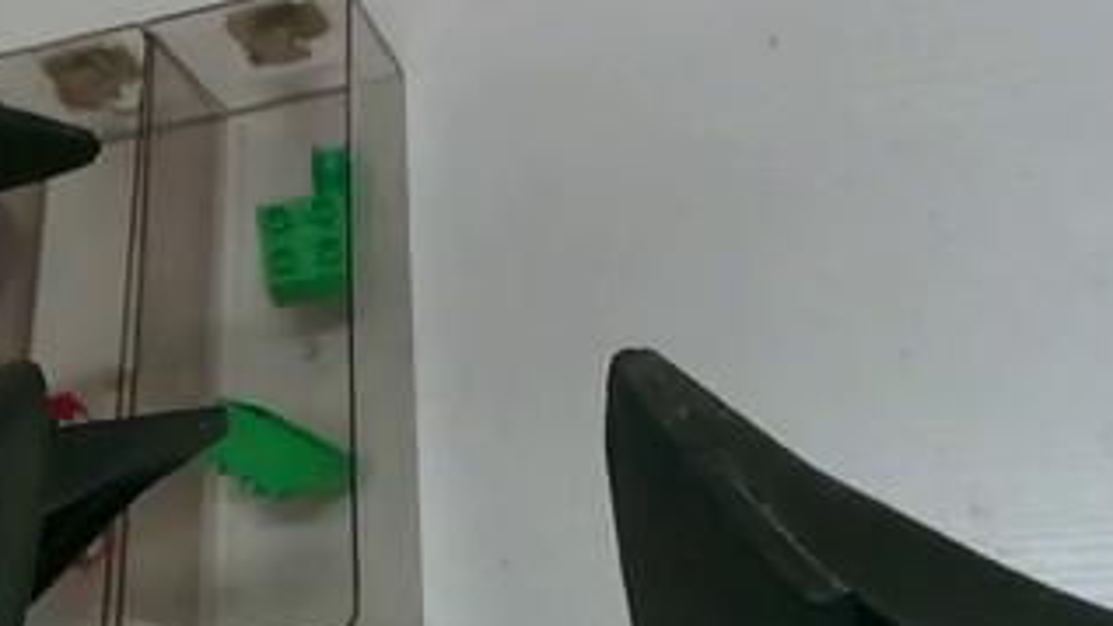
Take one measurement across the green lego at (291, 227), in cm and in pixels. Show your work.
Actual size ≈ 3.1 cm
Opposite edges: (260, 227), (348, 227)
Apparent size = 348 − 260 = 88 px
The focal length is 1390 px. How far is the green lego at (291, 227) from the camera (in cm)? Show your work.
Depth = focal length × actual size / apparent size = 1390 × 3.1 / 88 = 49.0 cm
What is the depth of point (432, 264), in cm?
49.7
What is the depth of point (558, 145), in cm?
50.0
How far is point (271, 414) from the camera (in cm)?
45.8
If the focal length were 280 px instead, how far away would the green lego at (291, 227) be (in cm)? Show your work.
Depth = focal length × actual size / apparent size = 280 × 3.1 / 88 = 9.9 cm
